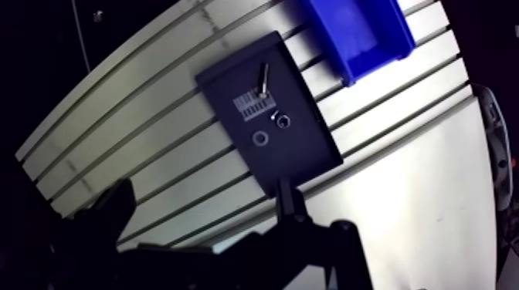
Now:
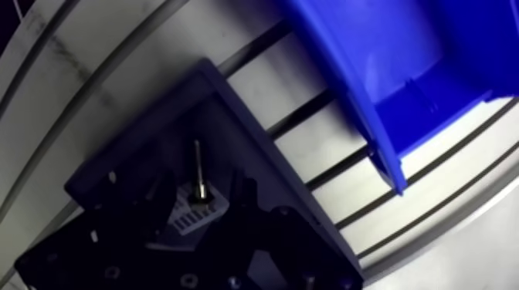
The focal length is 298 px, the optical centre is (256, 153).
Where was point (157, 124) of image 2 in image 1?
[255, 50]
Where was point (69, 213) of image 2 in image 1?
[173, 108]
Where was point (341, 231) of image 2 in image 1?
[331, 133]
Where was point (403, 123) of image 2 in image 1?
[357, 66]
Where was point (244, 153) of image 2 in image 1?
[285, 75]
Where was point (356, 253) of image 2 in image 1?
[339, 153]
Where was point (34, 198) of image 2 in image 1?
[153, 96]
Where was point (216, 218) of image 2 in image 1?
[266, 111]
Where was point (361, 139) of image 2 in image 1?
[339, 78]
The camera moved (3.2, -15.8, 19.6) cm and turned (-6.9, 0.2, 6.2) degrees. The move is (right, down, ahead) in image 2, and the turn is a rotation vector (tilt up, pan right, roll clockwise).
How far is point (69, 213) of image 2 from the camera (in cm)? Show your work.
Same point in image 1: (173, 108)
Lens distortion: too large to triangulate
Estimated depth ~ 22.2 cm
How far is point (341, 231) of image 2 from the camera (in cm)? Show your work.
Same point in image 1: (331, 133)
Lens distortion: too large to triangulate
Estimated depth ~ 23.2 cm
